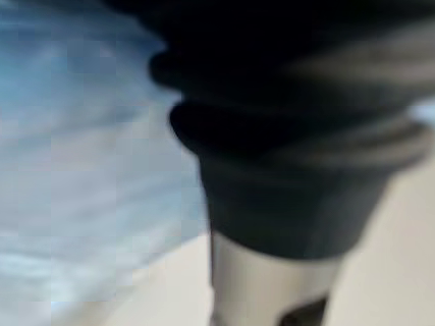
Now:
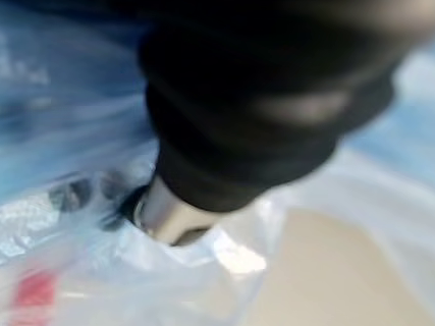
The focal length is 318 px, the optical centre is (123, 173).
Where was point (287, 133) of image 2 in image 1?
on the gripper
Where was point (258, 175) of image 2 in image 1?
on the gripper
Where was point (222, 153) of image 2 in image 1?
on the gripper
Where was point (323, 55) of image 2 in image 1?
on the gripper
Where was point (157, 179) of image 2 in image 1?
on the gripper
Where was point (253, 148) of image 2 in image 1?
on the gripper
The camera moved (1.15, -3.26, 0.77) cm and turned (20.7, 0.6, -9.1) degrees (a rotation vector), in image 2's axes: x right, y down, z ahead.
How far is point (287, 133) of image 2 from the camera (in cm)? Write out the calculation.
In image 1: it moves with the camera, so can't triangulate
Depth by eye ≈ 7.0 cm
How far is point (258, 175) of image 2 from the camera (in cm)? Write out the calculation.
In image 1: it moves with the camera, so can't triangulate
Depth by eye ≈ 8.3 cm
